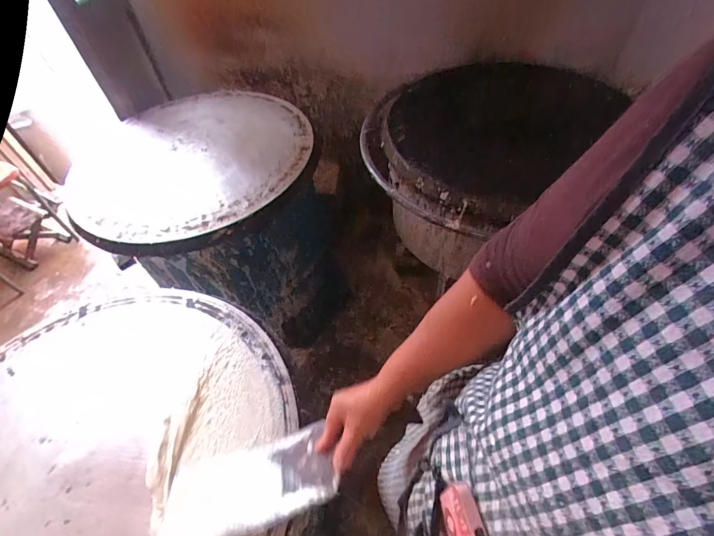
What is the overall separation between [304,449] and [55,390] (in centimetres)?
43.3

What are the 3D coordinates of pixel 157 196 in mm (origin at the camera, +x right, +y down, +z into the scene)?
(-477, -171, 894)

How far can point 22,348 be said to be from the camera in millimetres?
678

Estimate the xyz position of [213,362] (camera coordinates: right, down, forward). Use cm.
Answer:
(-24.0, 15.8, 62.6)

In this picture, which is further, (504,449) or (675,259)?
(504,449)

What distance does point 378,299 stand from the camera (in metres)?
1.59

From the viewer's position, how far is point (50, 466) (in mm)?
530

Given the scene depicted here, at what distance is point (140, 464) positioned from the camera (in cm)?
52.4

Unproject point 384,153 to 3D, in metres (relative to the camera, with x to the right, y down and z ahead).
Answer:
(0.073, -0.300, 0.986)

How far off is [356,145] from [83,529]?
1582 millimetres

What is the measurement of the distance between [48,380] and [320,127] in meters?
1.35

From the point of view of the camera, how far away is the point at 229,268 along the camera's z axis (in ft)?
3.25

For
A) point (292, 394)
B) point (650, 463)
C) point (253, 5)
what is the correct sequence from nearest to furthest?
point (650, 463), point (292, 394), point (253, 5)

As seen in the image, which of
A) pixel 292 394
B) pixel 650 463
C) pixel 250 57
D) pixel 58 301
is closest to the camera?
pixel 650 463

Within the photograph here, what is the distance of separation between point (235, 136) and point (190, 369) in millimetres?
688

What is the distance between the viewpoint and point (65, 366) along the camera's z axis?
0.64 m

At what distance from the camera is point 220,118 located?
3.602 feet

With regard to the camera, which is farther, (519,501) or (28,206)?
(28,206)

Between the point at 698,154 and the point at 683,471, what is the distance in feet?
0.39

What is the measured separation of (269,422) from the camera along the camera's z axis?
561 millimetres

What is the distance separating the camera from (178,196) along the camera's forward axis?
0.89 m

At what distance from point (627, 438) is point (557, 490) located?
0.154ft

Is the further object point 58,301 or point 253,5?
point 58,301
